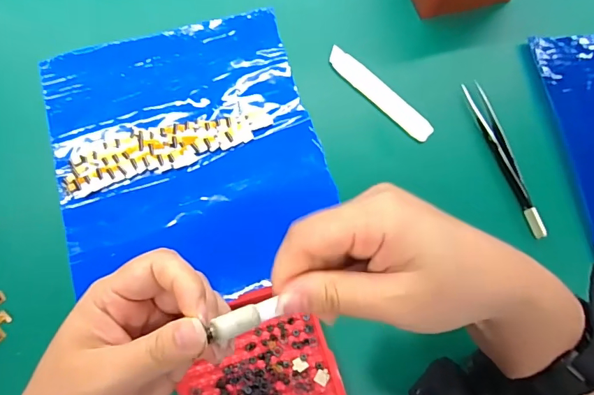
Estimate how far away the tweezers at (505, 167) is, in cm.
32.6
